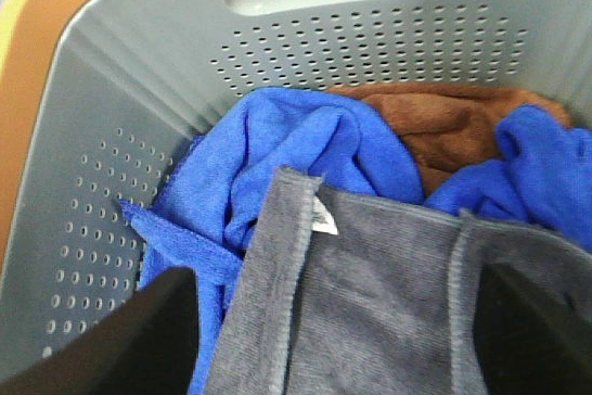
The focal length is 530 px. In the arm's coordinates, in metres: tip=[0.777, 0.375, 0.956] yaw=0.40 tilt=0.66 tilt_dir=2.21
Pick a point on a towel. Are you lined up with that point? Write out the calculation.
Towel: pixel (444, 122)
Going straight down, the gripper lands at: (382, 309)
Offset right in the image ≈ 0.037 m
Offset up in the image ≈ 0.107 m
Image right, in the arm's axes = (cos(yaw), sin(yaw)) = (cos(0.40), sin(0.40)) = (0.921, 0.389)
Image up, in the arm's axes = (-sin(yaw), cos(yaw)) = (-0.389, 0.921)
Move = offset right × image right + offset up × image up = 0.037 × (0.921, 0.389) + 0.107 × (-0.389, 0.921) = (-0.008, 0.113) m
New position = tip + move = (0.777, 0.375) + (-0.008, 0.113) = (0.769, 0.488) m
Distance to move = √((-0.008)² + 0.113²) = 0.113 m
Lined up (within 0.02 m)? 0.113 ≥ 0.02, so no
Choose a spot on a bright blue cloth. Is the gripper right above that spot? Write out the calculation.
Bright blue cloth: pixel (550, 183)
Going straight down, the gripper lands at: (382, 309)
Offset right in the image ≈ 0.083 m
Offset up in the image ≈ 0.059 m
Image right, in the arm's axes = (cos(yaw), sin(yaw)) = (cos(0.40), sin(0.40)) = (0.921, 0.389)
Image up, in the arm's axes = (-sin(yaw), cos(yaw)) = (-0.389, 0.921)
Move = offset right × image right + offset up × image up = 0.083 × (0.921, 0.389) + 0.059 × (-0.389, 0.921) = (0.053, 0.087) m
New position = tip + move = (0.777, 0.375) + (0.053, 0.087) = (0.830, 0.462) m
Distance to move = √(0.053² + 0.087²) = 0.102 m
Lined up (within 0.02 m)? 0.102 ≥ 0.02, so no
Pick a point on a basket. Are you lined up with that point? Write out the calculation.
Basket: pixel (567, 13)
Going straight down, the gripper lands at: (382, 309)
Offset right in the image ≈ 0.090 m
Offset up in the image ≈ 0.131 m
Image right, in the arm's axes = (cos(yaw), sin(yaw)) = (cos(0.40), sin(0.40)) = (0.921, 0.389)
Image up, in the arm's axes = (-sin(yaw), cos(yaw)) = (-0.389, 0.921)
Move = offset right × image right + offset up × image up = 0.090 × (0.921, 0.389) + 0.131 × (-0.389, 0.921) = (0.032, 0.156) m
New position = tip + move = (0.777, 0.375) + (0.032, 0.156) = (0.809, 0.531) m
Distance to move = √(0.032² + 0.156²) = 0.159 m
Lined up (within 0.02 m)? 0.159 ≥ 0.02, so no
